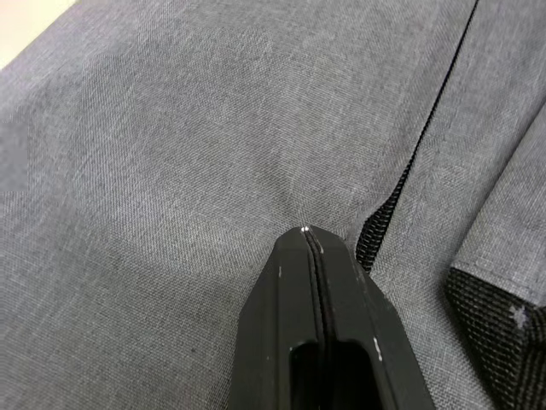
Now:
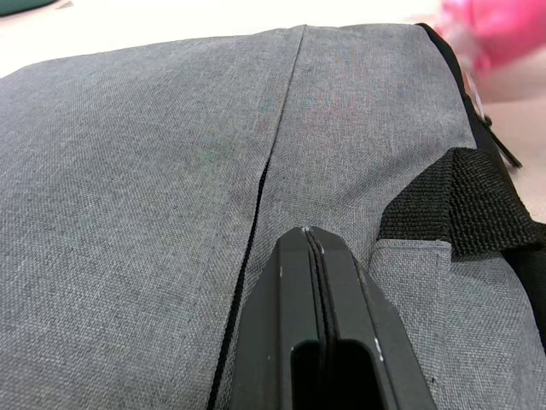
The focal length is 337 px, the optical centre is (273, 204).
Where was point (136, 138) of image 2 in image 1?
out of view
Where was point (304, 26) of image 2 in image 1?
out of view
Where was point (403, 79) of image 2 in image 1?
out of view
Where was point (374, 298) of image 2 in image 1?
on the gripper
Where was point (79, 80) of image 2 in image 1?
out of view
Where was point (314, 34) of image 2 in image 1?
out of view
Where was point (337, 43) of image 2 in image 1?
out of view
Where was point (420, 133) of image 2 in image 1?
out of view
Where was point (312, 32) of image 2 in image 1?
out of view
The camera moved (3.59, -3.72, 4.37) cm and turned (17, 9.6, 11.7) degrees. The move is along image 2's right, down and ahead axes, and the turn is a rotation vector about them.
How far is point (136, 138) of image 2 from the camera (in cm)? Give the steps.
In image 1: out of view, so can't triangulate
Estimated depth ≈ 12.4 cm
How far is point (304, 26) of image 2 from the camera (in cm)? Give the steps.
In image 1: out of view, so can't triangulate
Estimated depth ≈ 18.7 cm
